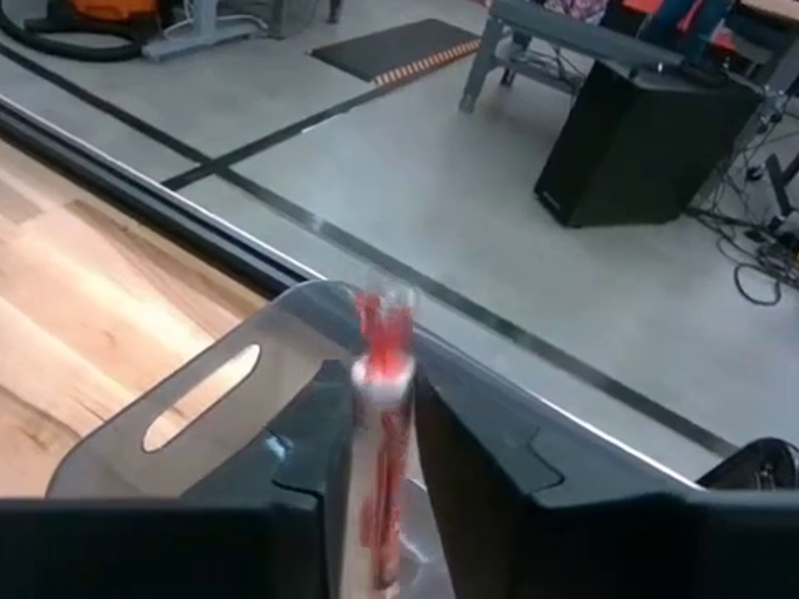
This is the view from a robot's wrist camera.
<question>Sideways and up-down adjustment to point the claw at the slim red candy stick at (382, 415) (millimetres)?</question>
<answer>left: 3, down: 3</answer>
